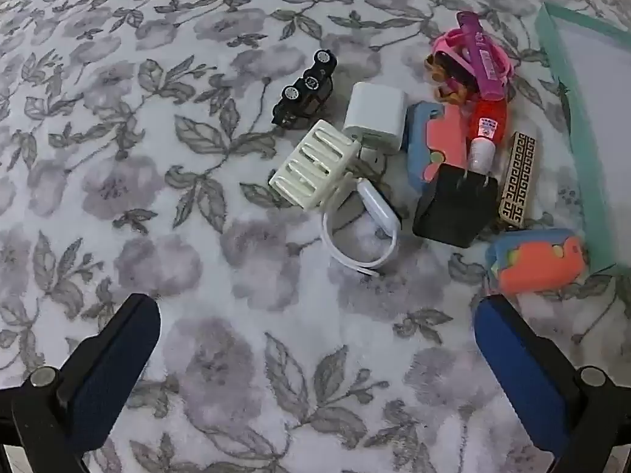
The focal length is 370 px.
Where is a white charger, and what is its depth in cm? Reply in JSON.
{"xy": [375, 112], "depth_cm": 25.6}
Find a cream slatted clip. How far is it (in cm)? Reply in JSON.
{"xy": [314, 166], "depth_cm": 21.8}
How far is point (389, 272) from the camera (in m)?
0.231
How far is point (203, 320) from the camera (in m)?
0.220
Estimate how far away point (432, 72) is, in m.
0.278
